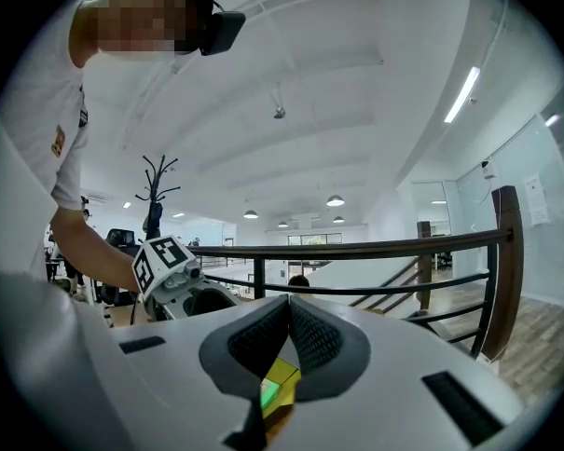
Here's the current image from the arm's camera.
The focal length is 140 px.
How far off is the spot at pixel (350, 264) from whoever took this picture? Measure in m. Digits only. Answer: 2.06
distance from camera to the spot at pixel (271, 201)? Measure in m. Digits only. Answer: 7.71
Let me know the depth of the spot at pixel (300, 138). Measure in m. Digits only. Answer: 3.58
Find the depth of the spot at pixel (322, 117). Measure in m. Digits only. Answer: 2.85
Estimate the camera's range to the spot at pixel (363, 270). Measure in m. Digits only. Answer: 1.97
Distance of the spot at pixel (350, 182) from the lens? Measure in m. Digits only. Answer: 5.74
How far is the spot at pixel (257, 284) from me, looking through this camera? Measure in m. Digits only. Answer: 0.92
